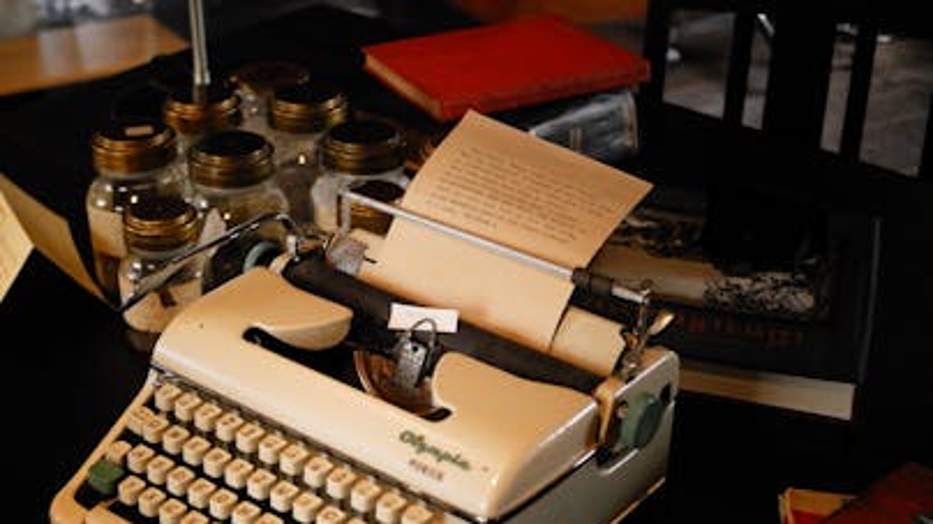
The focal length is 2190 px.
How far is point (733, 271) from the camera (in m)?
1.576
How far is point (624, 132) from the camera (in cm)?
188.6
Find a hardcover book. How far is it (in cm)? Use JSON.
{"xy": [756, 294], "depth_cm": 154.8}
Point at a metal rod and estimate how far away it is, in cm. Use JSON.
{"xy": [479, 241], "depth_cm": 141.9}
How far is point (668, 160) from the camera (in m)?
1.909
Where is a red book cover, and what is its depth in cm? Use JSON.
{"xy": [502, 65], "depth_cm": 189.1}
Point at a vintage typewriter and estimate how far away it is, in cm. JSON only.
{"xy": [356, 481], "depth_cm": 135.0}
